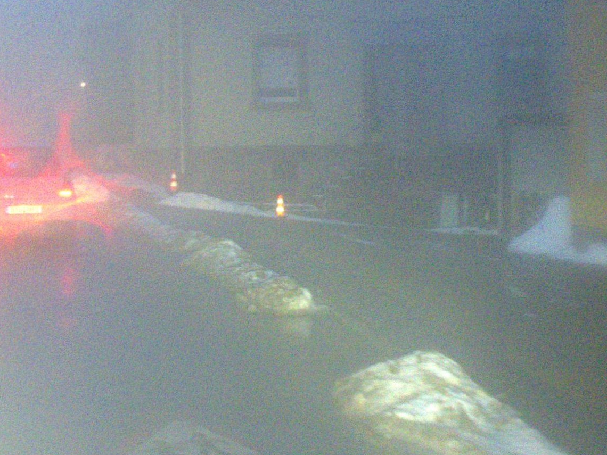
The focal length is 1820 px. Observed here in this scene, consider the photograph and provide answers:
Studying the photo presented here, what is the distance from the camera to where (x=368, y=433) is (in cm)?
1076

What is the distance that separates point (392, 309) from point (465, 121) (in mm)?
23877

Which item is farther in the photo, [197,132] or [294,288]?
[197,132]

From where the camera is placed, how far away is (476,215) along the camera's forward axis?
39.8 m

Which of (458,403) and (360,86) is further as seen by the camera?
(360,86)

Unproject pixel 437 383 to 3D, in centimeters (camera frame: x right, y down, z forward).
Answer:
(81, 93, 1107)

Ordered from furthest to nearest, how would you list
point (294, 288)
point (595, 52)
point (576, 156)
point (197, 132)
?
point (197, 132) → point (576, 156) → point (595, 52) → point (294, 288)

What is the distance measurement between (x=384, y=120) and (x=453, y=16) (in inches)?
110

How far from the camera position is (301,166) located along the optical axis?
39785mm

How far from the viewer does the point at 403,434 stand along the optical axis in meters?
10.2

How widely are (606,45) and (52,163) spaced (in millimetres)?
9001

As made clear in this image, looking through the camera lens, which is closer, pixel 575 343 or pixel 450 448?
pixel 450 448

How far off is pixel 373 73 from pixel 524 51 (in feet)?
11.4

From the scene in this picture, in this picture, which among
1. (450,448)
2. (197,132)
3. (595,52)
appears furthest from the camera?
(197,132)

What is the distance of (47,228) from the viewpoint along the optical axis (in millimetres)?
25502

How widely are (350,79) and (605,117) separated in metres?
12.0

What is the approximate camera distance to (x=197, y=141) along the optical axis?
1555 inches

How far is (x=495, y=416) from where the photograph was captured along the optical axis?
1073 centimetres

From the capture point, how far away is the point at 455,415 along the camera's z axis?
1046cm

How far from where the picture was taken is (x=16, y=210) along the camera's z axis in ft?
83.4

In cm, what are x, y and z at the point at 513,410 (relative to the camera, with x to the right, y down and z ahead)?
(127, 110, 1117)

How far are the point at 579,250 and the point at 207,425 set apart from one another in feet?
65.6

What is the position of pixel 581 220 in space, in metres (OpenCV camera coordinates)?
(4.58, -0.12, 30.31)
